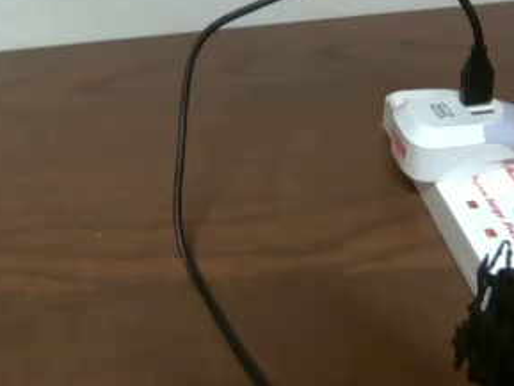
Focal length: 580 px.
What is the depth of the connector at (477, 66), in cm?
33.7
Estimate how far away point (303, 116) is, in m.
0.455
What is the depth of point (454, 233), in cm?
31.5
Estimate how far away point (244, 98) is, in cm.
49.1
